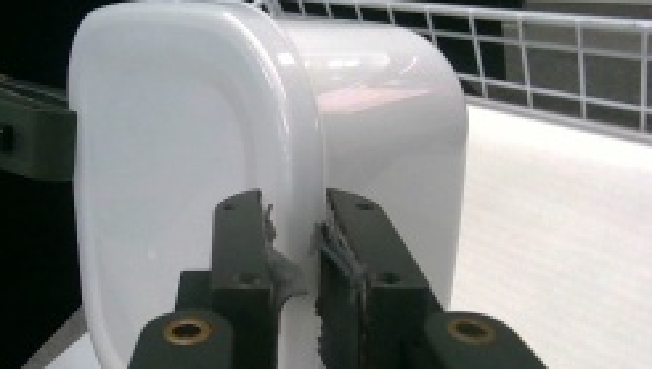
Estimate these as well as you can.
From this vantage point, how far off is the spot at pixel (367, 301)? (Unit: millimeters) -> 76 mm
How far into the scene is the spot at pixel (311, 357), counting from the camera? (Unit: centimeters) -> 11.8 cm
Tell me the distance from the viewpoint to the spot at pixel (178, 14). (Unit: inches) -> 5.5 in
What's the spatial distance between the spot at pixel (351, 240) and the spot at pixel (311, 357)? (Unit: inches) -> 1.6 in
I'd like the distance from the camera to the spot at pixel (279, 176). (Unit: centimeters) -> 11.1 cm
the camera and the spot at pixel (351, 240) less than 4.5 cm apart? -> no
